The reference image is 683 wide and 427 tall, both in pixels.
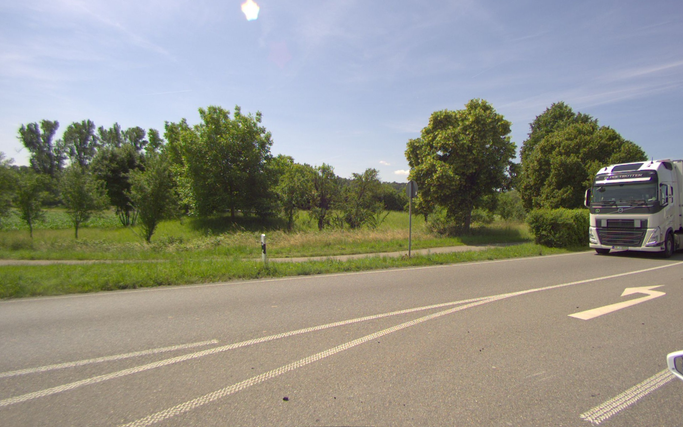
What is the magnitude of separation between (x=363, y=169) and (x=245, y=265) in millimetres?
20404

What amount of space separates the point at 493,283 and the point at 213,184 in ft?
79.5

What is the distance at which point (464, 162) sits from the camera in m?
23.3

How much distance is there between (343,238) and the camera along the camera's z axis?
16967mm

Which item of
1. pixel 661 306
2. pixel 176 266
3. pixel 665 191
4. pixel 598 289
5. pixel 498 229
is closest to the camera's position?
pixel 661 306

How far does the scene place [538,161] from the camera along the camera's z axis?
35279 mm

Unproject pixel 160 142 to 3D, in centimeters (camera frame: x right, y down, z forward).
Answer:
(-1655, -624, 3230)

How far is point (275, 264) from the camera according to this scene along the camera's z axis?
30.4 ft

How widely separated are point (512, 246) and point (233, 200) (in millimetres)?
19526

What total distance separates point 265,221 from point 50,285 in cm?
2126

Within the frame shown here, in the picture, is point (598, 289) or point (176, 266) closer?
point (598, 289)

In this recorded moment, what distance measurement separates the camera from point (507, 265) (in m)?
10.7

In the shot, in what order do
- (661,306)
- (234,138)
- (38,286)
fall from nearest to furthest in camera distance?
(661,306) → (38,286) → (234,138)

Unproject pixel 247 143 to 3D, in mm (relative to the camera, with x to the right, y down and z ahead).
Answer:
(-7072, -5035, 26314)

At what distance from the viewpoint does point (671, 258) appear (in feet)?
41.8

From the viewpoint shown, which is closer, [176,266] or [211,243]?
[176,266]

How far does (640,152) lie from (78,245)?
4000cm

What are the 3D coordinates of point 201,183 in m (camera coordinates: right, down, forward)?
(-10.37, -2.11, 26.04)

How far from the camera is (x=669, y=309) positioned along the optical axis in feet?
18.7

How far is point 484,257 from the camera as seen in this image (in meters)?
12.9

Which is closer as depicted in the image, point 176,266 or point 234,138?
point 176,266

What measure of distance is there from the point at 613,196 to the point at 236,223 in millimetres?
22756

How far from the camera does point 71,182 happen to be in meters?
19.1
